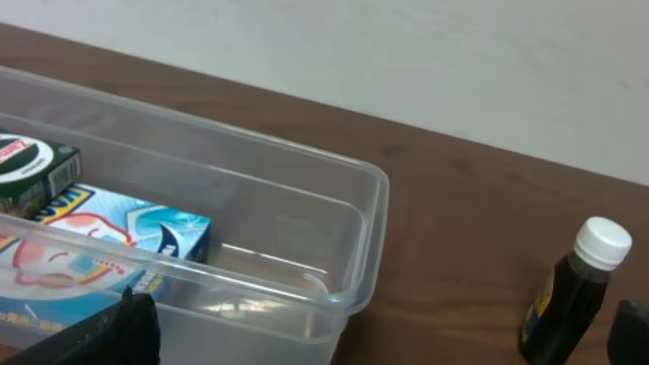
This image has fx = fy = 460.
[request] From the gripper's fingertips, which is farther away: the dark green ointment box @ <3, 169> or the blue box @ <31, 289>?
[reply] The dark green ointment box.
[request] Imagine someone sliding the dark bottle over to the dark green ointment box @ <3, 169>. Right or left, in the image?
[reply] Left.
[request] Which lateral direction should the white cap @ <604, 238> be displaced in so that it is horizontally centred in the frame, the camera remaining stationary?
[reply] Left.
